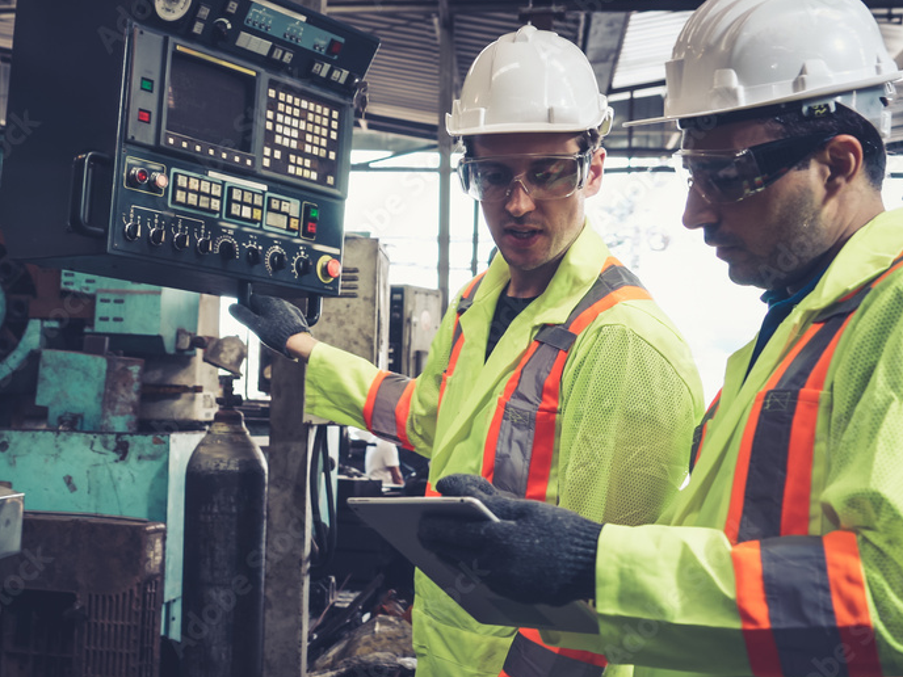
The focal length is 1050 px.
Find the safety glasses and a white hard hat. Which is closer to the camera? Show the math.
Safety glasses: pixel (747, 167), depth: about 99.6 cm
White hard hat: pixel (529, 88), depth: about 141.5 cm
Comparison: 99.6 < 141.5
Answer: safety glasses
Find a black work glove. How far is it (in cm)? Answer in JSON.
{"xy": [517, 545], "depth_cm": 88.4}
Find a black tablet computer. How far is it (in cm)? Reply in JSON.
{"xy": [463, 577], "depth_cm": 93.7}
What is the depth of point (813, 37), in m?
0.998
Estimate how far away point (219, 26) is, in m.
1.371
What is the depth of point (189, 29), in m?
1.348
